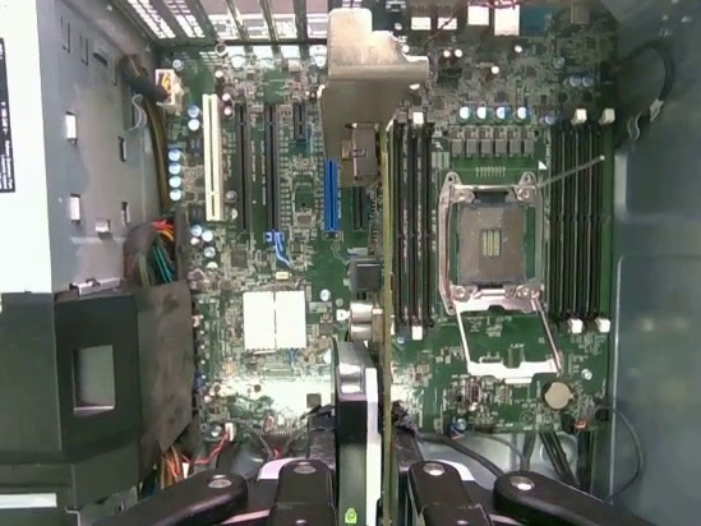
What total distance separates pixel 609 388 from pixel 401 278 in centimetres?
17.9

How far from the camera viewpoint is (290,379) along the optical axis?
366 millimetres

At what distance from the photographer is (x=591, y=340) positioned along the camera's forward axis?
37.8 centimetres

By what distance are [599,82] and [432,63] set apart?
12.3 cm

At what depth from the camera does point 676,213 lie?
0.313 meters

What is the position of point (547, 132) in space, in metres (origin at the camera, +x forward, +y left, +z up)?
(0.368, -0.142, 0.094)

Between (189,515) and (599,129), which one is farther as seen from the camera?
(599,129)

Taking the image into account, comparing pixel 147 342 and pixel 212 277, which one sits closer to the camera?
pixel 147 342

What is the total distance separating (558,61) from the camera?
36.5cm

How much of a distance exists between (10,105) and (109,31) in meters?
0.097

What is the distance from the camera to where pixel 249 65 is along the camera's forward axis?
1.164 ft

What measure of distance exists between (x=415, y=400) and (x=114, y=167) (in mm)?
257

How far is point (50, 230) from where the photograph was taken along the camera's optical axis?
0.704 feet

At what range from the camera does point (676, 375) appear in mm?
311

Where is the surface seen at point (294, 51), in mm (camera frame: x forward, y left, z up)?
(356, 40, 149)

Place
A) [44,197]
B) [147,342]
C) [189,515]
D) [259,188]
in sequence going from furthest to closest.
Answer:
[259,188], [147,342], [44,197], [189,515]

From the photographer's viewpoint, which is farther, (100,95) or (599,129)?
(599,129)

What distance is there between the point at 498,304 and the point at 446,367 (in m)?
0.060

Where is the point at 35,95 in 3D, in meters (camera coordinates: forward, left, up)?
(0.210, 0.134, 0.072)

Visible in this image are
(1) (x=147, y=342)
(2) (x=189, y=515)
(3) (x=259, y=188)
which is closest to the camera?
(2) (x=189, y=515)

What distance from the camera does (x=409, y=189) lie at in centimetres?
36.3

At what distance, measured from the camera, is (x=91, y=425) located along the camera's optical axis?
0.226m

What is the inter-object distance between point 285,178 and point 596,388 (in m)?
0.281
